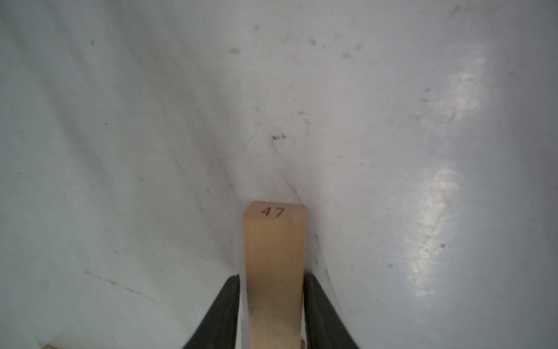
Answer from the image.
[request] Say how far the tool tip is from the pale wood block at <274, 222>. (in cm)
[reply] 4.1 centimetres
